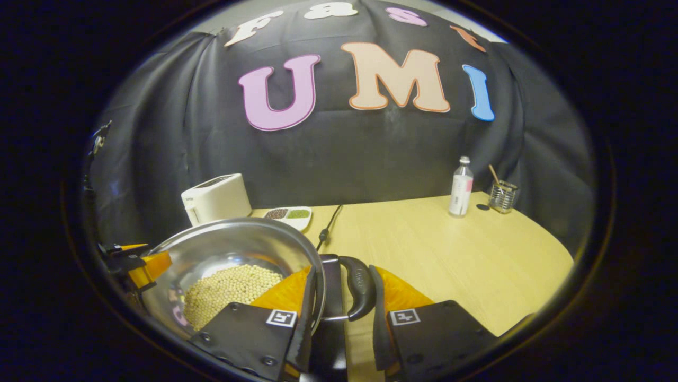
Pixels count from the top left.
1. Compute the depth of the pot at 233,246 in camera coordinates. I need it in m.
I'd estimate 0.22 metres.
2. Estimate the extra distance from the camera to the bottle at 461,185 compared with pixel 282,236. I need it in m.
Depth difference is 0.20 metres.
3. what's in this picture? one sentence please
a fisheye view of a gripper at a black handle beside a metal container of small pale pieces, on a wooden table in front of a black curtain with colourful letters.
4. is the camera less than 0.2 metres away from pixel 466,238
Nope
5. Please give distance of the pot at 233,246 from the bottle at 461,185. I need it in m.
About 0.56 metres, straight-line.
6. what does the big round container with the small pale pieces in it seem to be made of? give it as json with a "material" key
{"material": "metal"}
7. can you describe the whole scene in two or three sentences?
a gripper with black and orange fingers is at a black handle next to a shiny metal bowl or pan holding lots of small, pale round beans or similar pieces. behind it on a light wooden table are a white appliance that looks like a toaster, a small divided tray, a bottle and a cup-like holder with a stick in it. a black curtain hangs at the back with big colourful letters spelling "fast umi".
